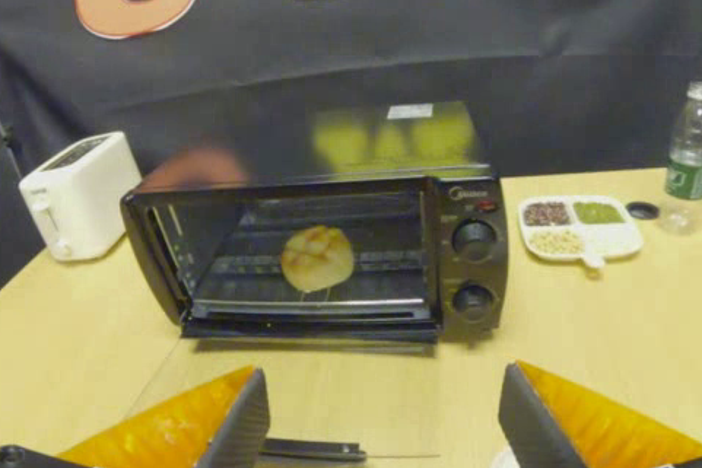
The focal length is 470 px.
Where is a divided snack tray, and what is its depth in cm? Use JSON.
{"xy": [559, 236], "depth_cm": 55.5}
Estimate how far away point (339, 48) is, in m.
0.83
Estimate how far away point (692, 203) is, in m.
0.51
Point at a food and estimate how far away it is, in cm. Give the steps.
Pixel: (320, 258)
Endpoints: (283, 275), (350, 242)
Size in pixels = sqrt((350 - 283)^2 + (275 - 242)^2) = 75 px
True size: about 7.9 cm
Depth = focal length * true size / size in pixels = 470 * 7.9 / 75 = 49.5 cm
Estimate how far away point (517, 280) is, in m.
0.51
